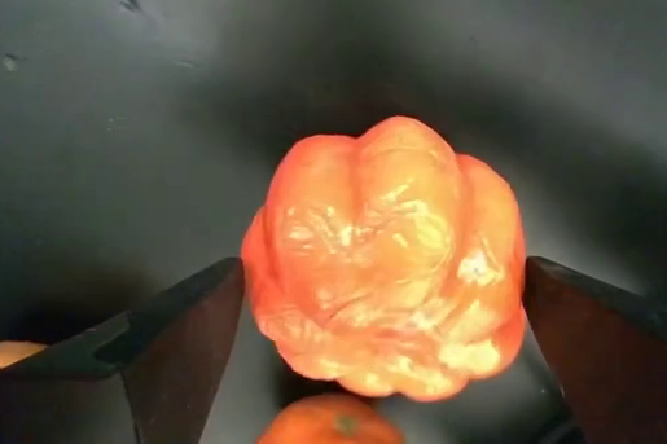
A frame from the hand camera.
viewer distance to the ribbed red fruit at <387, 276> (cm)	8.8
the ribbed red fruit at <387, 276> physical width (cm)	6.9
